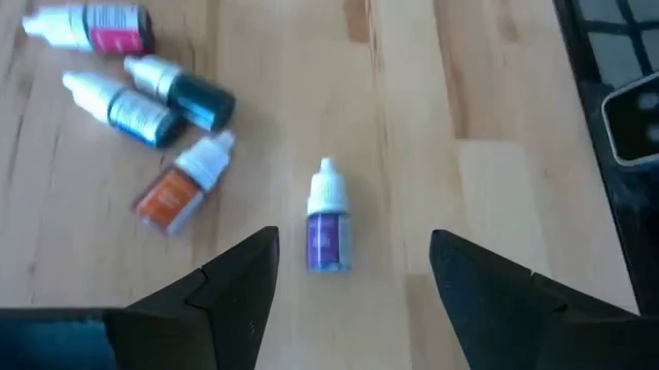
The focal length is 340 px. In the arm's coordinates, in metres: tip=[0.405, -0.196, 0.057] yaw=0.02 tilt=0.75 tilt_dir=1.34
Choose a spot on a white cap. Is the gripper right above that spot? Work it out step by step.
White cap: pixel (327, 192)
Where the gripper would land: (341, 259)
Error right in the image: about -0.006 m
Error up in the image: about 0.027 m
Image right, in the arm's axes = (cos(yaw), sin(yaw)) = (cos(0.02), sin(0.02)) = (1.000, 0.020)
Image up, in the arm's axes = (-sin(yaw), cos(yaw)) = (-0.020, 1.000)
Move = error right * image right + error up * image up = -0.006 * (1.000, 0.020) + 0.027 * (-0.020, 1.000) = (-0.007, 0.027) m
New position = tip + move = (0.405, -0.196) + (-0.007, 0.027) = (0.398, -0.169) m
Length of the move = sqrt((-0.007)^2 + 0.027^2) = 0.028 m
Lined up (within 0.02 m)? 0.028 >= 0.02, so no
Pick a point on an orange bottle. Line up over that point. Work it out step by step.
Orange bottle: pixel (180, 187)
Where the gripper would land: (341, 259)
Error right in the image: about -0.065 m
Error up in the image: about 0.025 m
Image right, in the arm's axes = (cos(yaw), sin(yaw)) = (cos(0.02), sin(0.02)) = (1.000, 0.020)
Image up, in the arm's axes = (-sin(yaw), cos(yaw)) = (-0.020, 1.000)
Move = error right * image right + error up * image up = -0.065 * (1.000, 0.020) + 0.025 * (-0.020, 1.000) = (-0.066, 0.024) m
New position = tip + move = (0.405, -0.196) + (-0.066, 0.024) = (0.339, -0.172) m
Length of the move = sqrt((-0.066)^2 + 0.024^2) = 0.070 m
Lined up already (within 0.02 m)? 0.070 >= 0.02, so no
